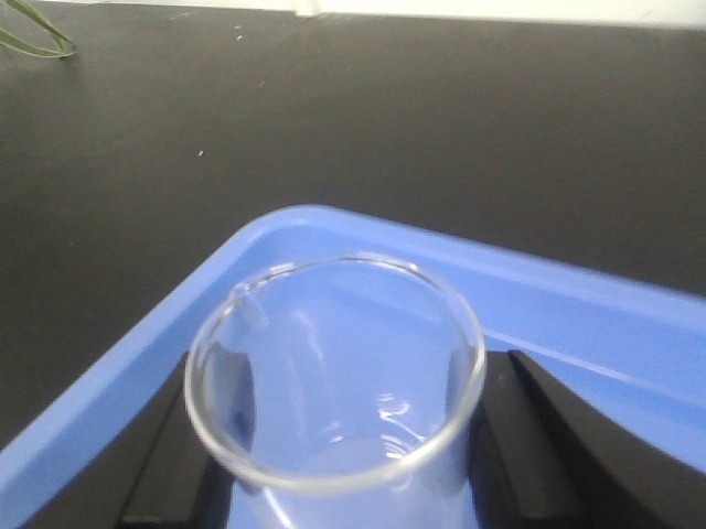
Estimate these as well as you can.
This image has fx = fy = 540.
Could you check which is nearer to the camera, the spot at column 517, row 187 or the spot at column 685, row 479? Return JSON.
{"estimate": "spot at column 685, row 479"}

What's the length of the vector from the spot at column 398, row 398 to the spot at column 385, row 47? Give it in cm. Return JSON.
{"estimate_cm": 51.0}

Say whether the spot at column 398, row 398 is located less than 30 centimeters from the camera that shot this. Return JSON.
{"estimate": true}

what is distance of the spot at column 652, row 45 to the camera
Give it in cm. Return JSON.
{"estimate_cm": 48.7}

